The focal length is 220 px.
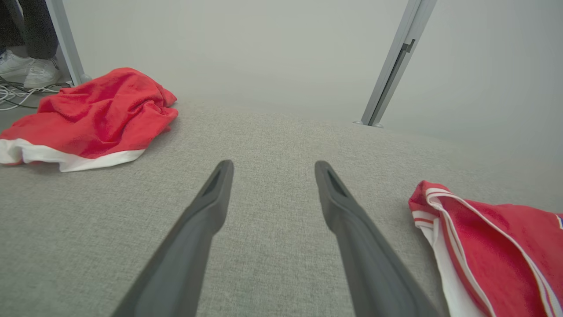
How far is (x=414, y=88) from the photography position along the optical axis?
0.637 meters

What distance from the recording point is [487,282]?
0.160 metres

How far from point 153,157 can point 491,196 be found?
437 mm

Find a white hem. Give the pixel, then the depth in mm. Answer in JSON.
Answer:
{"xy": [104, 160], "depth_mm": 232}

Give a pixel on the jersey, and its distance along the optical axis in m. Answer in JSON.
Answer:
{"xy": [492, 246], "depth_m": 0.174}

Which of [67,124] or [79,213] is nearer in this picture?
[79,213]

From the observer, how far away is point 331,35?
57.5cm

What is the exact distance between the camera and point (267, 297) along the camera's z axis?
6.14 inches

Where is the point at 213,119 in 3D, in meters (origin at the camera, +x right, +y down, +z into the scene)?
(-0.110, -0.055, 0.353)

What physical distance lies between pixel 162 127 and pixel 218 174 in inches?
8.60

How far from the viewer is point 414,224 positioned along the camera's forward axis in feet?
0.729

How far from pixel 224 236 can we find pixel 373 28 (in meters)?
0.615

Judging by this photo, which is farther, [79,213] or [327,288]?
[79,213]

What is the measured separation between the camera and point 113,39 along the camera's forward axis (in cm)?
64.5

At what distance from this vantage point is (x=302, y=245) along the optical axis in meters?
0.190

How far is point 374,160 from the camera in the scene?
308mm

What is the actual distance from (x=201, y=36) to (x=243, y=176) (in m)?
0.548

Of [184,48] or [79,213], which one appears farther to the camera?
[184,48]

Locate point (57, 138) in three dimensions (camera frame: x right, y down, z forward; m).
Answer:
(-0.234, -0.016, 0.215)
